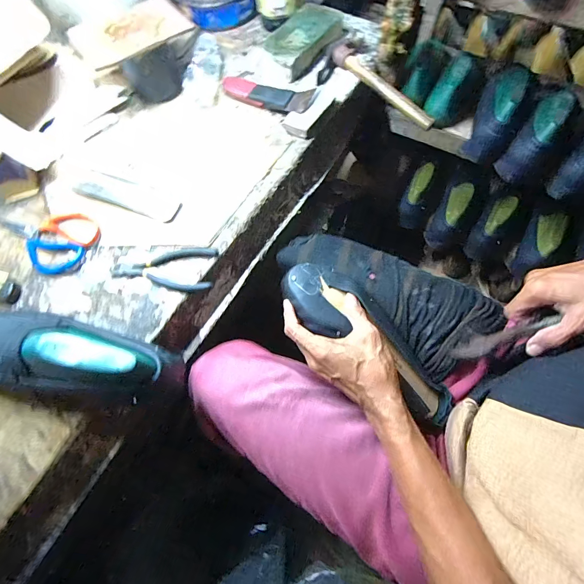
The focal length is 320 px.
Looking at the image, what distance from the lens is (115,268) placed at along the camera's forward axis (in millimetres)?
461

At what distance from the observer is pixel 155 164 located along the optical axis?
0.544 meters

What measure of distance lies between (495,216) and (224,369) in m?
0.722

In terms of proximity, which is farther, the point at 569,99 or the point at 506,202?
the point at 506,202

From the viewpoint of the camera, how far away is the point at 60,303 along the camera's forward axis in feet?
1.474

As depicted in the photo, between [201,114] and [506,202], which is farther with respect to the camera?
[506,202]

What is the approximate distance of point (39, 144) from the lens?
1.743 feet

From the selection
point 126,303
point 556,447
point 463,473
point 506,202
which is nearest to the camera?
point 556,447

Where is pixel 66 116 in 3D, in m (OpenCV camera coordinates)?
(-0.418, -0.326, 0.598)

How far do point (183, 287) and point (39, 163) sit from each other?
0.337 metres

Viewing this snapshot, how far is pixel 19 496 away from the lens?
35.1cm

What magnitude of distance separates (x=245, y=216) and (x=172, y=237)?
0.374 feet

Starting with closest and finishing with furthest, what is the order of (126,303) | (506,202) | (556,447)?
(556,447) → (126,303) → (506,202)

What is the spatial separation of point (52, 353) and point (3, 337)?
110 mm

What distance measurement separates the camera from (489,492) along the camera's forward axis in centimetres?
30.7

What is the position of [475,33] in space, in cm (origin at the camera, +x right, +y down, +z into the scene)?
(52.2, -73.4, 91.7)

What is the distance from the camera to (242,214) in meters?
0.499

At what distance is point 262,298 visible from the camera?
769 millimetres

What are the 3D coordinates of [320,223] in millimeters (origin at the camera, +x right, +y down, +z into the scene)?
(99, -239, 1126)

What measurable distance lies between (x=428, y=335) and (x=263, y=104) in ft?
1.591

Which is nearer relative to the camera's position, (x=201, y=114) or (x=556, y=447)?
(x=556, y=447)

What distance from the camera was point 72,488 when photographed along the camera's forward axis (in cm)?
39.2

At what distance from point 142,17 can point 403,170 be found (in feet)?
2.117
